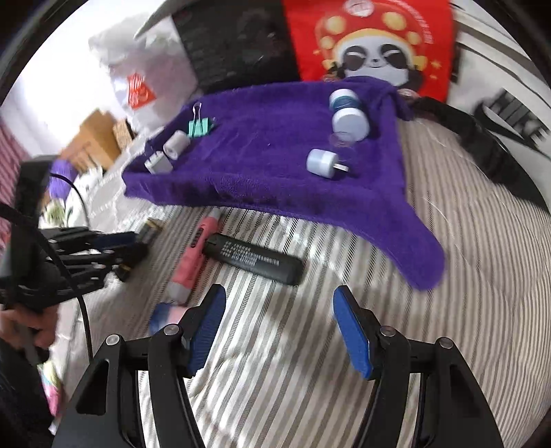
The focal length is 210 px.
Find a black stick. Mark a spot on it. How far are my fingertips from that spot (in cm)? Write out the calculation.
Where the fingertips would meet: at (281, 292), depth ≈ 12.9 cm
Black stick: at (253, 258), depth ≈ 15.0 cm
Forward = object depth − fingertip depth = 15.0 − 12.9 = 2.1 cm
Right of the fingertips ≈ -2.0 cm
Down from the fingertips ≈ -1.9 cm
Distance = √(forward² + right² + down²) = √(2.1² + (-2.0)² + (-1.9)²) = 3.5 cm
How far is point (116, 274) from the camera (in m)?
0.175
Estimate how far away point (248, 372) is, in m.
0.116
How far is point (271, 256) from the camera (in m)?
0.148
